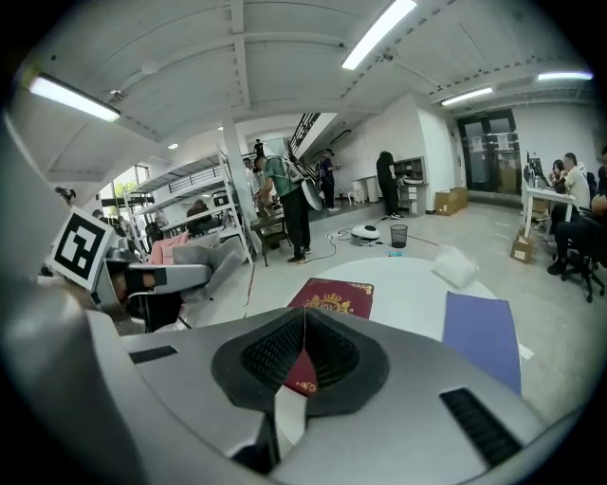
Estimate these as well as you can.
Find the depth of the book @ x=334, y=298. Tell me briefly.
The depth of the book @ x=334, y=298 is 27 centimeters.
From the camera, how far is the spot at x=266, y=265? Tell me briefly.
Relative to the camera, the spot at x=266, y=265 sits at a depth of 210 centimeters.
Check whether the distance from the camera to the spot at x=387, y=146 is below 200 centimeters. True or false?
false
